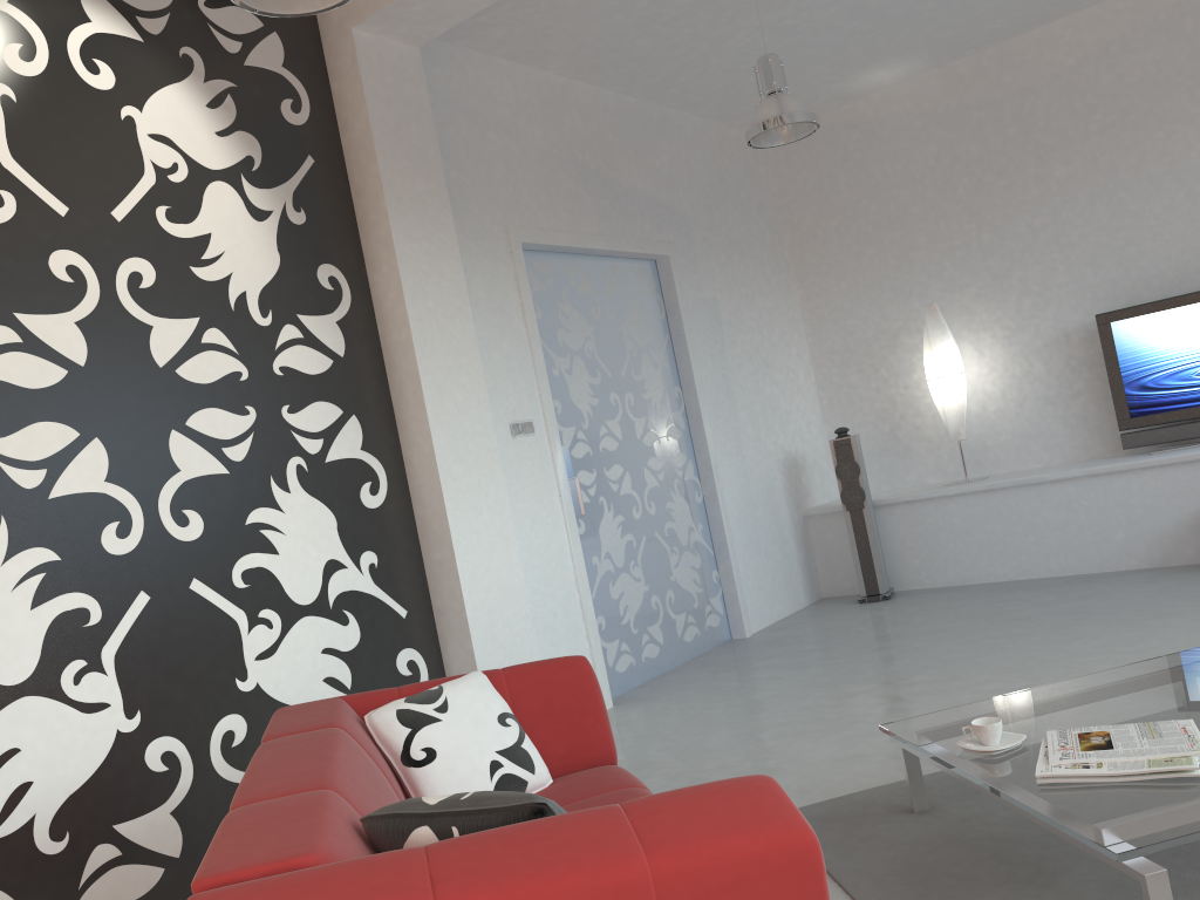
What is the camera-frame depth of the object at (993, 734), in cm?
275.7
